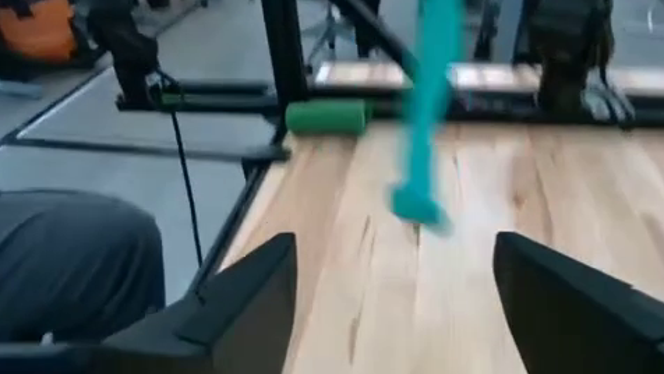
Question: Looking at this photo, what's the depth of the point at (237, 49)? (in centimeters) A rough figure will do. Say it as you would aloud.
Answer: Three hundred three centimetres.

Question: Is the separation between the point at (632, 150) and the camera under 79 centimetres? Write 1 for yes and 0 for no.
Answer: 1

Question: The point at (412, 237) is how far from the point at (237, 49)? (in centimeters) A rough figure will do. Say it as you would aloud.
Answer: Two hundred eighty-five centimetres.

